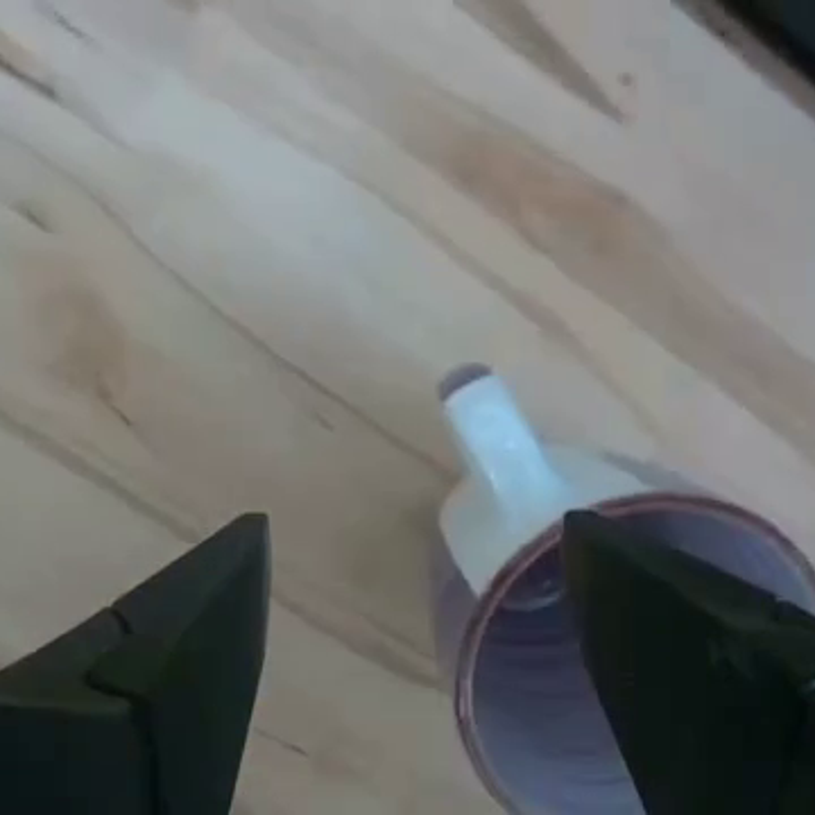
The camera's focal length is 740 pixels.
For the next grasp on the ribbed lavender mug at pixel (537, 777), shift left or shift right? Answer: right
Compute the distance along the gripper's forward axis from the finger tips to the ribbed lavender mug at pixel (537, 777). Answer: approx. 1.3 in
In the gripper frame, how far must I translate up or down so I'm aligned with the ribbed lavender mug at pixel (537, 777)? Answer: 3.3 in down
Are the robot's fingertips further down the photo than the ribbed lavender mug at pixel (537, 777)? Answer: no
